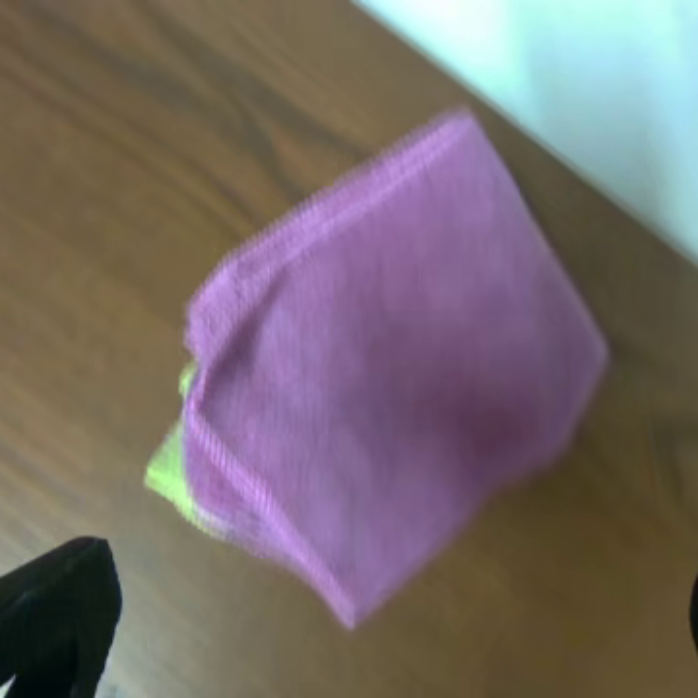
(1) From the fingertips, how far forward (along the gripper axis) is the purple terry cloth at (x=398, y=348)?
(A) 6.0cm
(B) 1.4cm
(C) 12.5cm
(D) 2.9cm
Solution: (C) 12.5cm
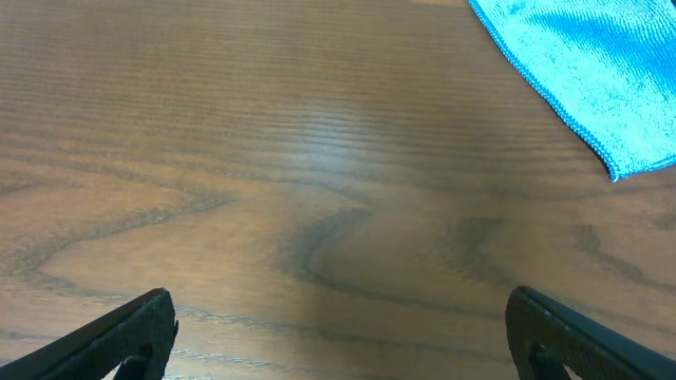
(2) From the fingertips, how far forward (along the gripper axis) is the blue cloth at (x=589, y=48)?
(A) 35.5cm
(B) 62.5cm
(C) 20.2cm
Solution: (C) 20.2cm
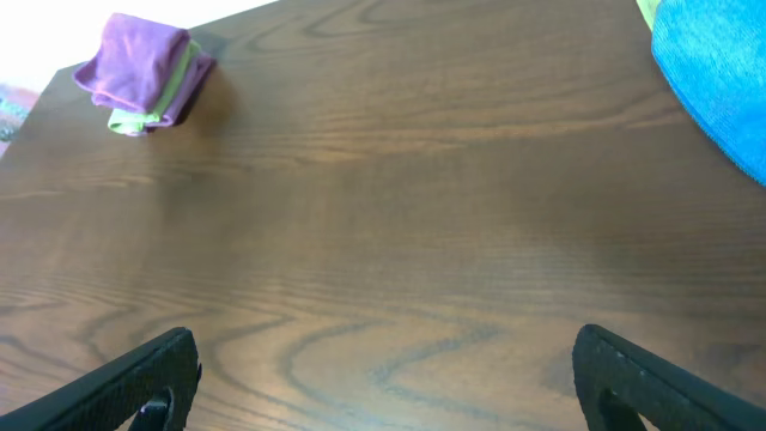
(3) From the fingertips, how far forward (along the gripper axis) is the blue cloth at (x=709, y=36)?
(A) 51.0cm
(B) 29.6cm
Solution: (B) 29.6cm
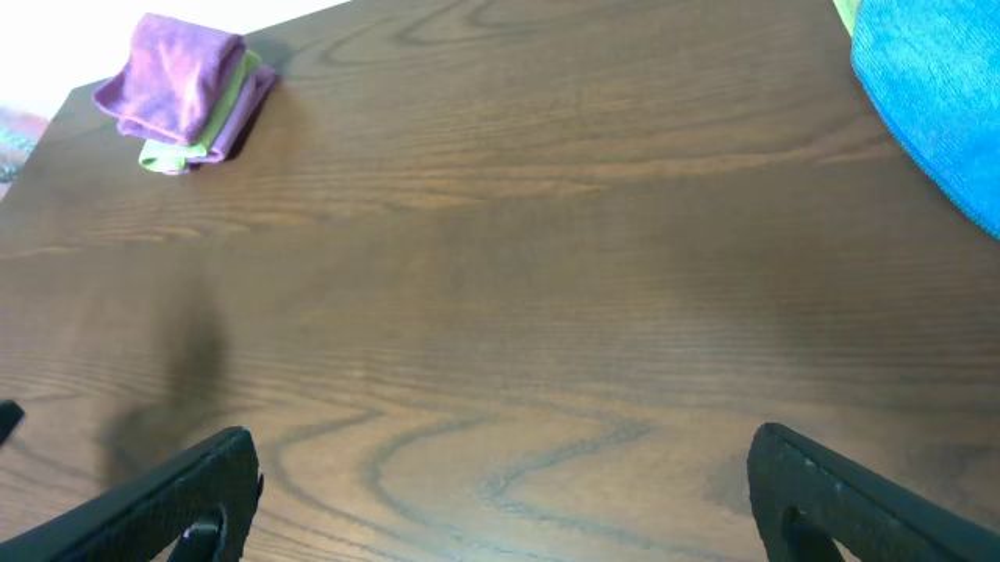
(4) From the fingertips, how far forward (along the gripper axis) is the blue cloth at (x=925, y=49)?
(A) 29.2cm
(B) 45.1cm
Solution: (A) 29.2cm
